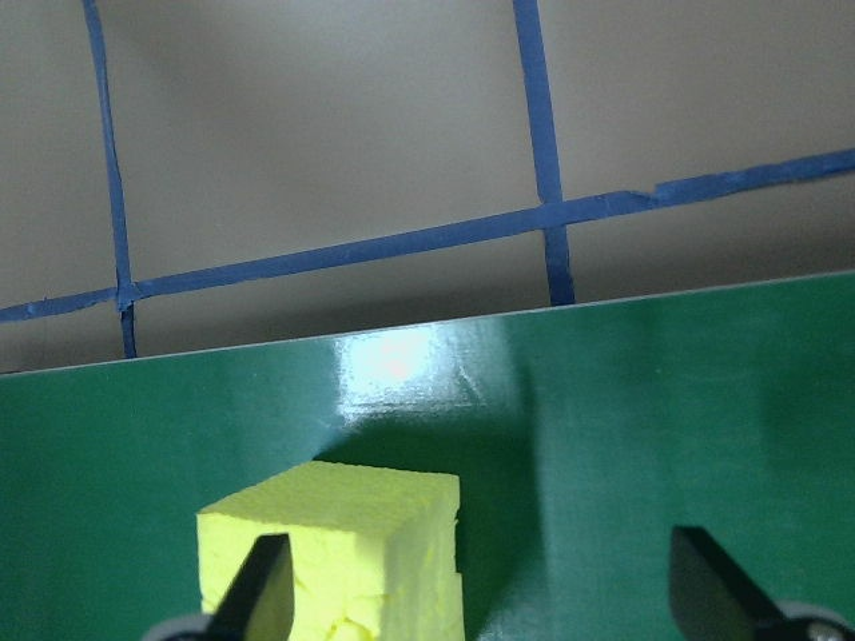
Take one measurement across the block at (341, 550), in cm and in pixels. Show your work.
True size ~ 7.9 cm
Opposite edges: (198, 550), (454, 550)
Size in the image = 454 - 198 = 256 px
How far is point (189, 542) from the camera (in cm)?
25.1
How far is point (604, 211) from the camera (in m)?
0.256
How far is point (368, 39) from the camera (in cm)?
29.2
